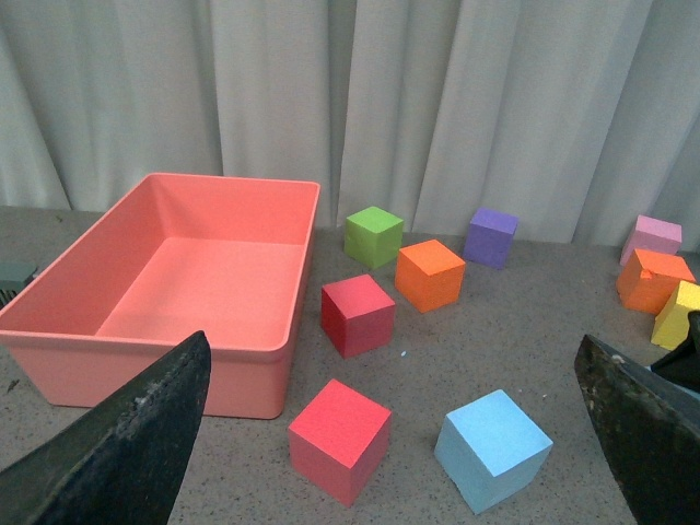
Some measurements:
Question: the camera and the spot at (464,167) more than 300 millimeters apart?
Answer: Yes.

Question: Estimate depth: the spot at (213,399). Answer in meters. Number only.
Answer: 0.386

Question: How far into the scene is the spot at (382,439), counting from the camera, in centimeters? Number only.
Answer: 35.4

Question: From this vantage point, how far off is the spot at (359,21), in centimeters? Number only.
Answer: 54.9

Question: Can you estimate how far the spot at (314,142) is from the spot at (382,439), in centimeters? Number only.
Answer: 45.0

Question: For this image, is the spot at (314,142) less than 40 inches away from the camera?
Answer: Yes.

